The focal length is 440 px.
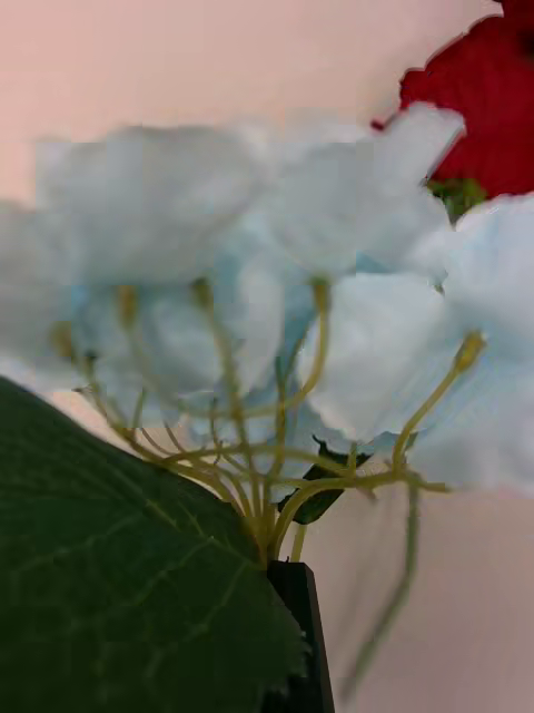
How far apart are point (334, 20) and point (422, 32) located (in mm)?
53

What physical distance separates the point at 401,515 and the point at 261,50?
264 mm

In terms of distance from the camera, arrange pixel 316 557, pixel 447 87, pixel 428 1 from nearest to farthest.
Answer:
1. pixel 447 87
2. pixel 316 557
3. pixel 428 1

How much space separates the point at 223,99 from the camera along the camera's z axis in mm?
236

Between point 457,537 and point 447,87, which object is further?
point 457,537

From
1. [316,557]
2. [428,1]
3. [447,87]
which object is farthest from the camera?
[428,1]

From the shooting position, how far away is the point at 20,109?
0.223 meters

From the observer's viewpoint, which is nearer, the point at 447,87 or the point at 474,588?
the point at 447,87

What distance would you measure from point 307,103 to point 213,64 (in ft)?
0.184

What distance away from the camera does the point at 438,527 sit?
22.7 cm

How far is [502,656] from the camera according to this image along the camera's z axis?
0.736 feet

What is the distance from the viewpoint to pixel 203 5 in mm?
240

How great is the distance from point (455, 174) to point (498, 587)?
0.209 meters

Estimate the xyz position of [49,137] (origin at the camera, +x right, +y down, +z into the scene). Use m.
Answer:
(-0.111, -0.114, 0.224)

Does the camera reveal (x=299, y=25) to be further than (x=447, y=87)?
Yes

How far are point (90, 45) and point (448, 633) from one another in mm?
362

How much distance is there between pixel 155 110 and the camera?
0.231 metres

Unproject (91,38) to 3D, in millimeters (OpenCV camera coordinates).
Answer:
(-93, -171, 231)

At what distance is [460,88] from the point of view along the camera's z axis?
0.181m

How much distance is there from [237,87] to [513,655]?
0.337m

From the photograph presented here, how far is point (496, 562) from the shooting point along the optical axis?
0.750 feet

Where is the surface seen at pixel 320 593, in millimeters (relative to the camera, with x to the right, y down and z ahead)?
(28, 118, 217)

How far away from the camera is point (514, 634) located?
0.742ft
